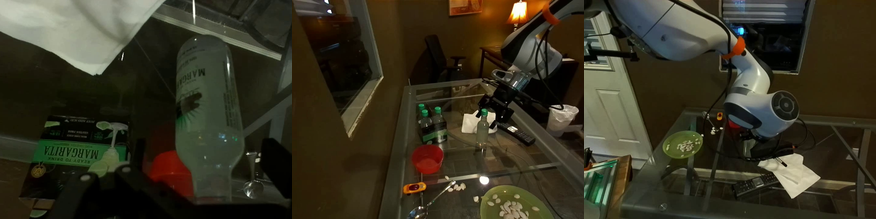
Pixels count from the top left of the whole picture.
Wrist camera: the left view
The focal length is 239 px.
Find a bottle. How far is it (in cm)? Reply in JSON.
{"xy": [209, 107], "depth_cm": 15.5}
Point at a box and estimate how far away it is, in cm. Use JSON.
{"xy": [72, 154], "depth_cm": 28.9}
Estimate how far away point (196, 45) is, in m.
0.191
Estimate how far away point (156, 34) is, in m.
0.220
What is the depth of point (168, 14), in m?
0.203
